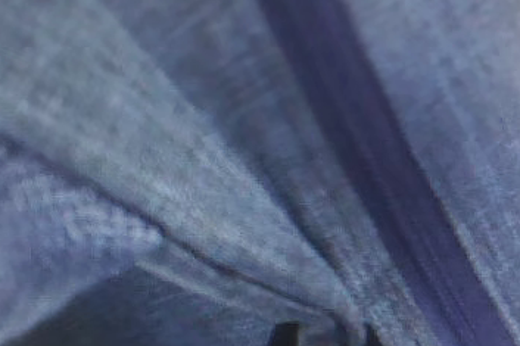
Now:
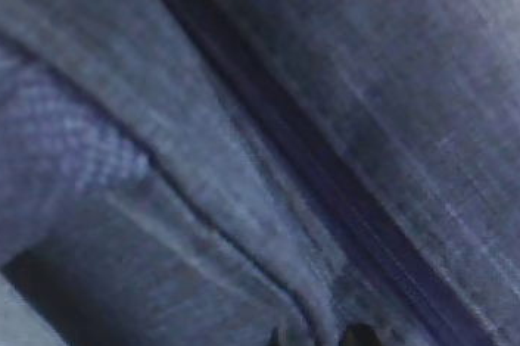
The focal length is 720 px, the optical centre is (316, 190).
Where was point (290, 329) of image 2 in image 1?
moved
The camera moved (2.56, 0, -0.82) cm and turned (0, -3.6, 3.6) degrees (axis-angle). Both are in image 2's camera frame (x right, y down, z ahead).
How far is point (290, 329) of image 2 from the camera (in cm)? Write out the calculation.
Match in image 1: it moved, so can't triangulate
Depth by eye ~ 9.8 cm
